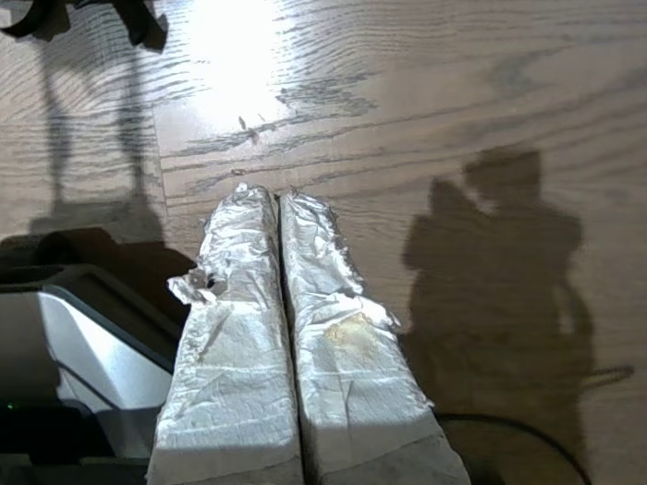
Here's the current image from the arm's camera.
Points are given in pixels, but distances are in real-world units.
The point at (38,301) to the point at (435,223), how far? Reply in plain English.
Somewhere around 42.3 cm.
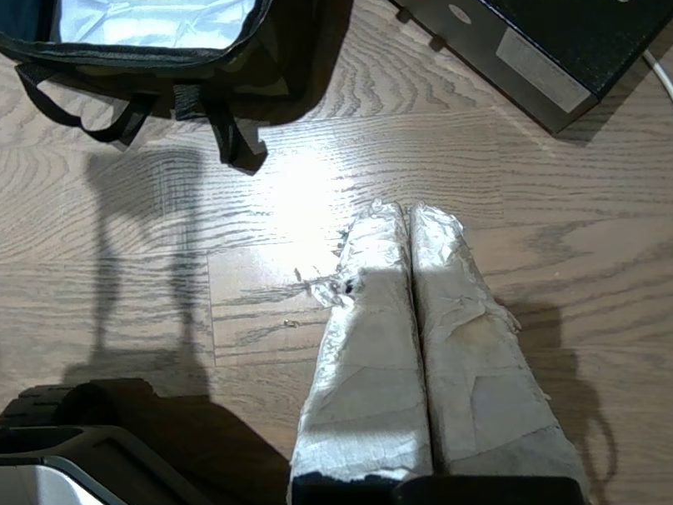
The point at (152,352) to the point at (246,444), how far? Reply in plain English.
Somewhere around 14.7 cm.
